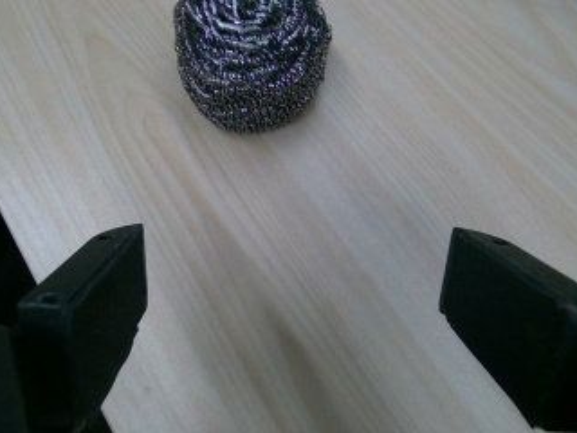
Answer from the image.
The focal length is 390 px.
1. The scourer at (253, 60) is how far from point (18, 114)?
108 mm
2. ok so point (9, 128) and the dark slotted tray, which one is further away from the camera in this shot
This image doesn't seem to have a dark slotted tray in it.
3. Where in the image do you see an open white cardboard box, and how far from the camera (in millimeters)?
This photo doesn't show any open white cardboard box.
